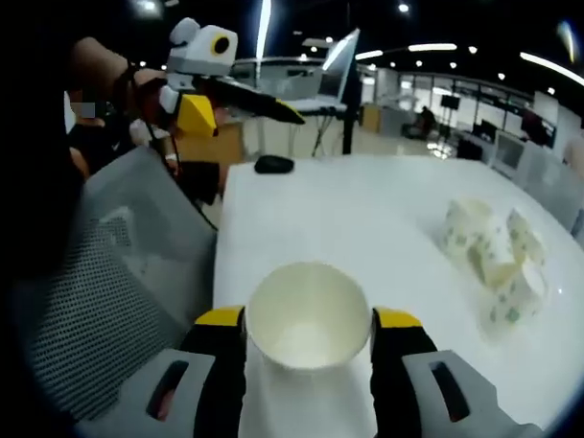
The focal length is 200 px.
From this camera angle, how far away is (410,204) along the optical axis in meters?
0.347

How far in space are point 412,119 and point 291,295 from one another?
5633 mm

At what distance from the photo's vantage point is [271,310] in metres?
0.106

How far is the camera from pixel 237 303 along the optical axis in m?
0.194

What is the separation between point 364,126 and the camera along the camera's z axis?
15.344 ft

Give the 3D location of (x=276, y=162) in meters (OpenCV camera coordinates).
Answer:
(-0.037, -0.133, 0.466)

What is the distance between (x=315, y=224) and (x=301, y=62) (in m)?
6.569

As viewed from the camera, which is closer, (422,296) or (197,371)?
(197,371)

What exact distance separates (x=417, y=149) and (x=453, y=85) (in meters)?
2.615

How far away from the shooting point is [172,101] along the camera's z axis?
0.129 meters

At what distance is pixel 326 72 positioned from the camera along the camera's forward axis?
599 millimetres

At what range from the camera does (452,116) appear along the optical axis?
11.671 ft

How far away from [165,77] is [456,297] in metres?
0.418

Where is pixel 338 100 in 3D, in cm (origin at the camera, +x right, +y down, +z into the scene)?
(12.1, -32.0, 47.0)

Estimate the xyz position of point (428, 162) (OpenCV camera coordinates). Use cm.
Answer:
(47.6, -20.3, 58.3)

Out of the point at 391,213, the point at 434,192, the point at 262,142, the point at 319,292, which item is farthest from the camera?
the point at 262,142

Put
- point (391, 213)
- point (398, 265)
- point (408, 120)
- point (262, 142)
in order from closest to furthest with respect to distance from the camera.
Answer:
point (398, 265) < point (391, 213) < point (262, 142) < point (408, 120)

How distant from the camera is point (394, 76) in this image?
4.392 meters

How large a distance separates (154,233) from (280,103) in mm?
213

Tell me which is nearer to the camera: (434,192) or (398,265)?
(398,265)

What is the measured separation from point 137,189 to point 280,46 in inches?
259.68

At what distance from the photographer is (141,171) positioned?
18.5 centimetres

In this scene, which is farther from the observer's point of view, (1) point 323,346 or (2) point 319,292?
(2) point 319,292
